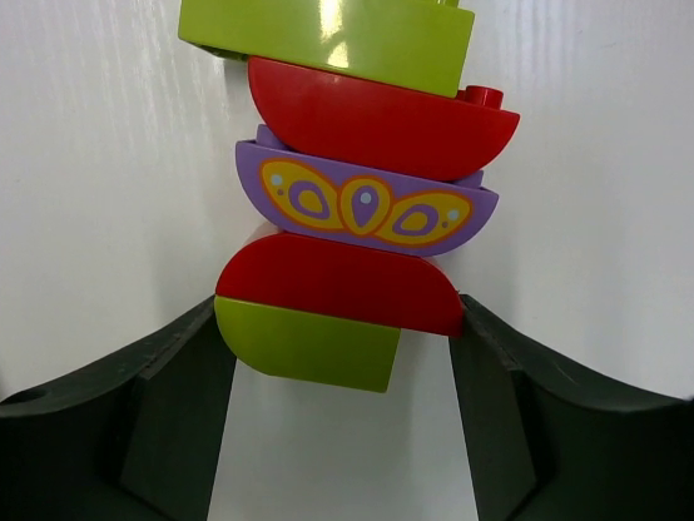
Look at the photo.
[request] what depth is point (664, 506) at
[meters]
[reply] Maybe 0.048 m.
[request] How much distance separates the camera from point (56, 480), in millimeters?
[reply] Around 64 mm.
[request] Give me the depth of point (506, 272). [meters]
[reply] 0.163 m or so.
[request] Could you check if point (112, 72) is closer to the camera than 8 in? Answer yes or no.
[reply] Yes
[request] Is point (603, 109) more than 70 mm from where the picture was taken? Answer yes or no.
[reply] Yes
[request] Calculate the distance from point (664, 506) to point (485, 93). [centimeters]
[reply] Looks like 9.0 cm.
